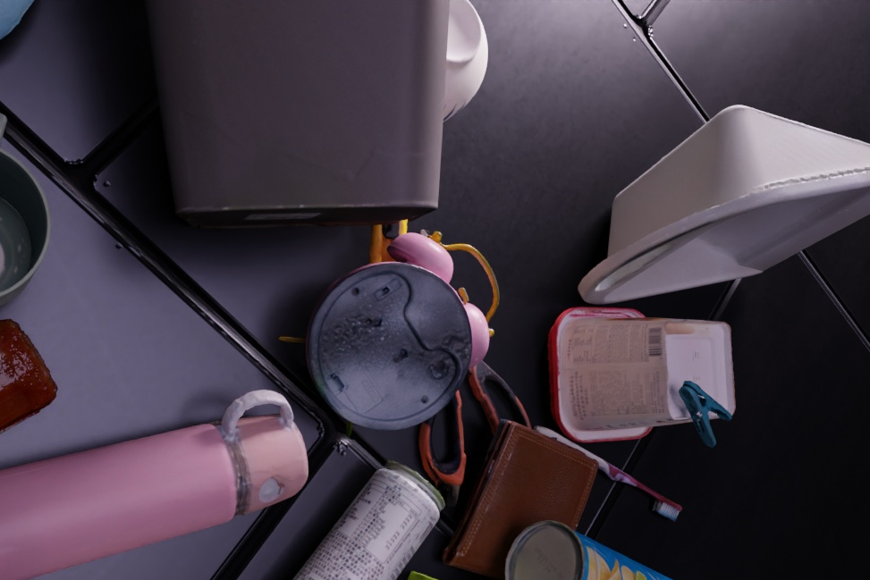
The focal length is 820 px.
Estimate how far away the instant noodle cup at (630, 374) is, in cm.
68.2
